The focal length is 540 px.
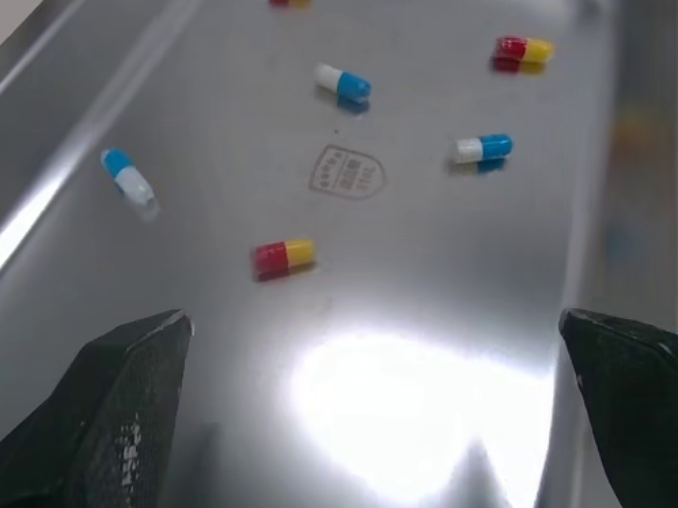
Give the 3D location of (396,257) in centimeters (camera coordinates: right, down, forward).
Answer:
(1.7, 0.1, 15.8)

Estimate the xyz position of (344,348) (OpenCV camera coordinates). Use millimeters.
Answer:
(2, 25, 142)

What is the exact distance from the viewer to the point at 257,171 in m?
0.17

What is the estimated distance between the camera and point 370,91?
0.19 m

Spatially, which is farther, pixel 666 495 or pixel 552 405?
pixel 552 405

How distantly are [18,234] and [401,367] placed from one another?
0.12m

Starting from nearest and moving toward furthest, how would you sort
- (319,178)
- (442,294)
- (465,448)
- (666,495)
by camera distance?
(666,495) < (465,448) < (442,294) < (319,178)

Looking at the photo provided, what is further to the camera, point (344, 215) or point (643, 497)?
point (344, 215)

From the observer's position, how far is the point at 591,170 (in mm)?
170

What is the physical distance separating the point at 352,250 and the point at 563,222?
65mm

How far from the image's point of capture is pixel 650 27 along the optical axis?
7.48 inches

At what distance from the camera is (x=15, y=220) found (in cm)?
16.3

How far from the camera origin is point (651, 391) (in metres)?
0.07

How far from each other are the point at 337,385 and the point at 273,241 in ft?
0.16

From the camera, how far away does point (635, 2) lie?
203mm

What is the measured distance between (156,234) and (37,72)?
0.07m

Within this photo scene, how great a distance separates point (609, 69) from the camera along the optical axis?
0.19 meters

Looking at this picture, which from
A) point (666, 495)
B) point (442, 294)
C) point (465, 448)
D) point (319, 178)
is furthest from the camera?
point (319, 178)

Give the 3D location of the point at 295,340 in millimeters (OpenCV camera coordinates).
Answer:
(-12, 23, 144)

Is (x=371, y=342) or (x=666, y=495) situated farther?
(x=371, y=342)

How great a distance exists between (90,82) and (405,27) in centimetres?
12.0

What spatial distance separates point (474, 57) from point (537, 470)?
150 millimetres

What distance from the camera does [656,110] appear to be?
0.542 ft
